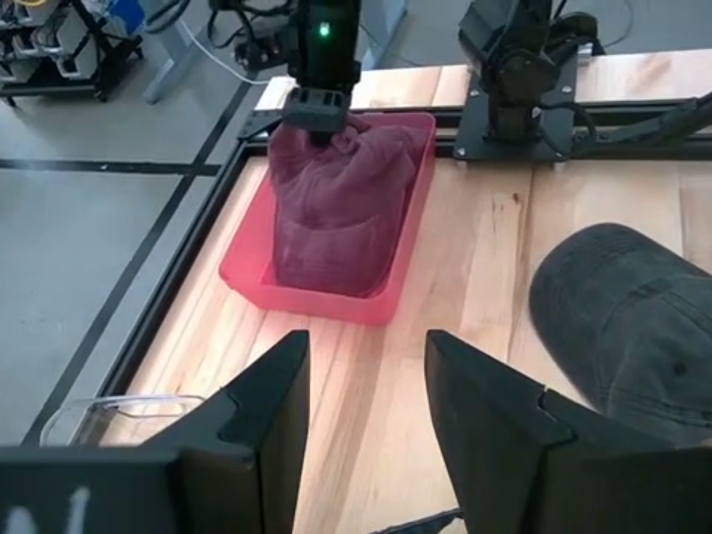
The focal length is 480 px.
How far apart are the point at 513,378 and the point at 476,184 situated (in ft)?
1.689

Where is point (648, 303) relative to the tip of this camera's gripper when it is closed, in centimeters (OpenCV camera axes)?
(21.8, 0.7, 26.5)

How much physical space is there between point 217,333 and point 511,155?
1.274 ft

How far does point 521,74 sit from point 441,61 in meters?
1.821

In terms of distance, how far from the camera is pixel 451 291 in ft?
1.629

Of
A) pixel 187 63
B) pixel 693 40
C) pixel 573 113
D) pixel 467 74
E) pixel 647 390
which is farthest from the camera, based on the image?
pixel 187 63

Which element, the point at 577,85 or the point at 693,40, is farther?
the point at 693,40

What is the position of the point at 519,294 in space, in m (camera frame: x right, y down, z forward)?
(0.159, 0.027, 0.478)

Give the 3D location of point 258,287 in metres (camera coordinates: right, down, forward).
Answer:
(-0.099, 0.020, 0.484)

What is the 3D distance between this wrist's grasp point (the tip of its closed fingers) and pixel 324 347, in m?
0.390

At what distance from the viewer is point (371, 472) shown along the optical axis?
41.4 centimetres

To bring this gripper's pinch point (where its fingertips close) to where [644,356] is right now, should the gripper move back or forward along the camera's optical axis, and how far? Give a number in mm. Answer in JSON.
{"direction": "forward", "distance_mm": 240}

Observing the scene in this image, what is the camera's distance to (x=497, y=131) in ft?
1.829

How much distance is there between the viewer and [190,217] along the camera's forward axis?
198.1cm

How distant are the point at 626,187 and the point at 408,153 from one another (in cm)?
23.1

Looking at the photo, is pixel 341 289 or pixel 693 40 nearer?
pixel 341 289

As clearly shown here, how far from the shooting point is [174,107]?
2525 millimetres

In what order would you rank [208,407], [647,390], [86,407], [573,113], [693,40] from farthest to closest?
[693,40]
[573,113]
[86,407]
[647,390]
[208,407]

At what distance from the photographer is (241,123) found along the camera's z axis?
2282mm

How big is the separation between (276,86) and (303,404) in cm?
76.5

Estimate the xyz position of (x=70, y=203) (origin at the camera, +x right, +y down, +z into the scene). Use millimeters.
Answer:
(-1393, -308, 2248)

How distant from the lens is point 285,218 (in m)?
0.528

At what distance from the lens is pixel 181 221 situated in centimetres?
197.7

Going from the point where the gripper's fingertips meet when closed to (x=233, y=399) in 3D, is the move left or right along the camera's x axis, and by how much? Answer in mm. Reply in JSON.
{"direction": "left", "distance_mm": 21}

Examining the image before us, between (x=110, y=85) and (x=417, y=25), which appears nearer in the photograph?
(x=417, y=25)

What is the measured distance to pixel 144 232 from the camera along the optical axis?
1997mm

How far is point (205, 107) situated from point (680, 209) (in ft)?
7.779
